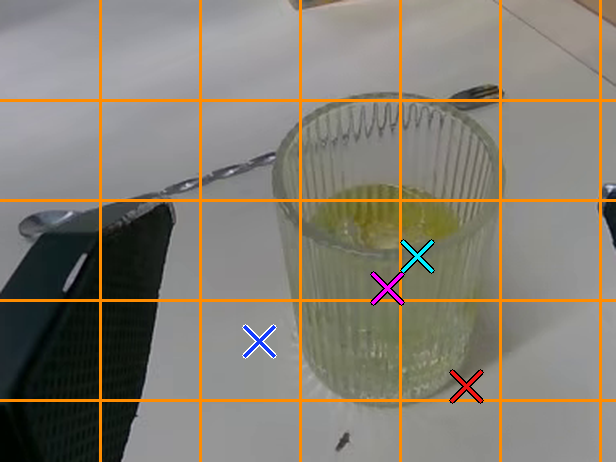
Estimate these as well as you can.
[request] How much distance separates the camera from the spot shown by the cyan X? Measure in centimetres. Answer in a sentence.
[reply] The range from the camera to the spot shown by the cyan X is 17 cm.
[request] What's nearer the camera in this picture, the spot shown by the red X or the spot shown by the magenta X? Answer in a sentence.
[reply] Between the spot shown by the red X and the spot shown by the magenta X, the one more in the foreground is the spot shown by the magenta X.
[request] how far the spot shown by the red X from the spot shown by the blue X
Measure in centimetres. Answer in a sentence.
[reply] A straight line from the spot shown by the red X to the spot shown by the blue X would be 8 cm long.
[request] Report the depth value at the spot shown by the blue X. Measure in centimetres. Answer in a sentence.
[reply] As far as I can tell, the spot shown by the blue X is 26 cm from the camera.
